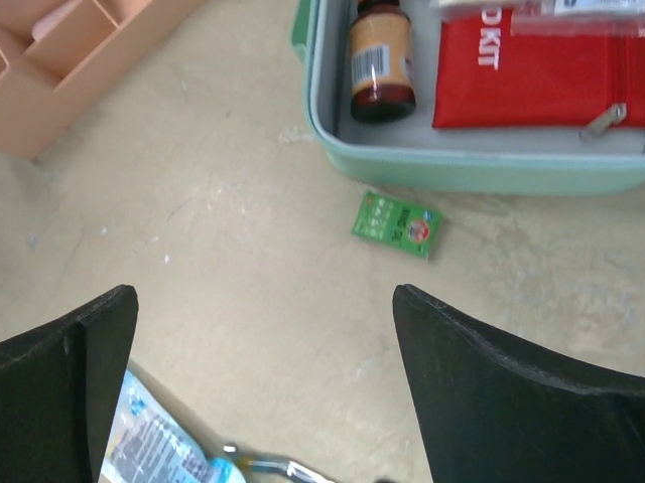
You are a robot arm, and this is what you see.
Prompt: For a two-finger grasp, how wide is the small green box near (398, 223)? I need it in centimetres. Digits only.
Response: 3.2

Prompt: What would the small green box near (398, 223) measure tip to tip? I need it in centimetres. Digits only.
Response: 5.5

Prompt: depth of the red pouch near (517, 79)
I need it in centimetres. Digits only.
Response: 28.3

